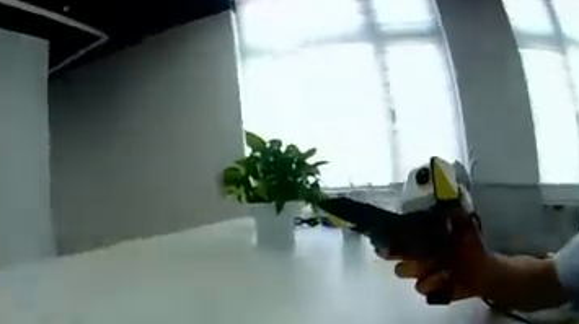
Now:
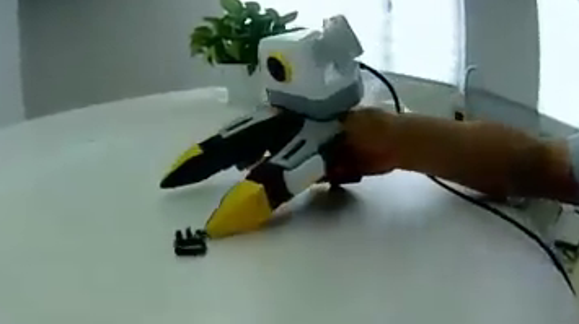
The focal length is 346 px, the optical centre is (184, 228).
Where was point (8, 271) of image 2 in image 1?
out of view
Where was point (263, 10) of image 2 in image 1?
[284, 147]
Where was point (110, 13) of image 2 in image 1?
[135, 143]
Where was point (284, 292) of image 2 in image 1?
out of view
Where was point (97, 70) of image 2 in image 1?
[123, 199]
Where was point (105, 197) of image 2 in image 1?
out of view
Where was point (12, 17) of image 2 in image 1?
[42, 140]
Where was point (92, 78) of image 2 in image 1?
[118, 207]
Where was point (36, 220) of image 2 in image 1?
out of view
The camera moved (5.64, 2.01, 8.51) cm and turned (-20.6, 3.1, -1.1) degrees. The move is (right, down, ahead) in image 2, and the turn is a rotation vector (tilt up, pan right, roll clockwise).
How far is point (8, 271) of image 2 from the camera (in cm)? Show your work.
Match in image 1: out of view, so can't triangulate
Depth ≈ 21.4 cm
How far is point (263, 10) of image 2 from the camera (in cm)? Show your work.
Match in image 1: (284, 147)
Lens distortion: too large to triangulate
Depth ≈ 91.5 cm
